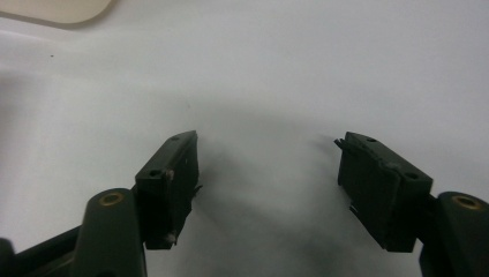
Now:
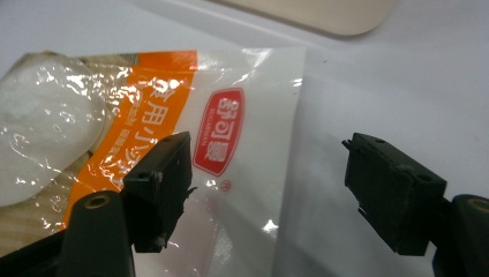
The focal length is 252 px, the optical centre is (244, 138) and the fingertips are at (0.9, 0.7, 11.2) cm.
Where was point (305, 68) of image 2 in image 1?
[25, 66]
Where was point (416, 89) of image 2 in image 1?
[145, 69]
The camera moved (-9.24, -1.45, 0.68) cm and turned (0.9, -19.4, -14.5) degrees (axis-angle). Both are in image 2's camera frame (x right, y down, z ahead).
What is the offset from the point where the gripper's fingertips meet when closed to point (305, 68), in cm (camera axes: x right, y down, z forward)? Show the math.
In image 1: (25, 66)
Lens distortion: small
Without the rotation = (25, 66) rotated by (-0.9, 19.4, 14.5) degrees = (163, 49)
Shift in x = 163 − 305 = -142 px
Pixels from centre = 163 − 244 = -81 px
Depth = (focal length × move right − pixels from centre × move ahead) ÷ shift = (252 × (-9.24) − (-81) × 0.68) ÷ (-142) = (-2328.48 − (-55.08)) ÷ (-142) = -2273.4 ÷ (-142) = 16.0 cm
Right of the camera = (x − centre x) × depth ÷ focal length = (305 − 244) × 16.0 ÷ 252 = 3.9 cm
Down from the camera = (y − centre y) × depth ÷ focal length = (68 − 138) × 16.0 ÷ 252 = -4.4 cm
Offset = (right, down, depth) − fingertips = (3.9, -4.4, 16.0) − (0.9, 0.7, 11.2) = (3.0, -5.1, 4.8) cm
Between the fingers? no
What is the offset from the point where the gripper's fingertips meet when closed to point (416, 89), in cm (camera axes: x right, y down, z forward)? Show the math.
In image 1: (145, 69)
Lens distortion: small
Without the rotation = (145, 69) rotated by (-0.9, 19.4, 14.5) degrees = (253, 66)
Shift in x = 253 − 416 = -163 px
Pixels from centre = 253 − 244 = 9 px
Depth = (focal length × move right − pixels from centre × move ahead) ÷ shift = (252 × (-9.24) − 9 × 0.68) ÷ (-163) = (-2328.48 − 6.12) ÷ (-163) = -2334.6 ÷ (-163) = 14.3 cm
Right of the camera ≈ 9.9 cm
Down from the camera ≈ -2.8 cm
Offset = (right, down, depth) − fingertips = (9.9, -2.8, 14.3) − (0.9, 0.7, 11.2) = (9.0, -3.5, 3.1) cm
Between the fingers? no
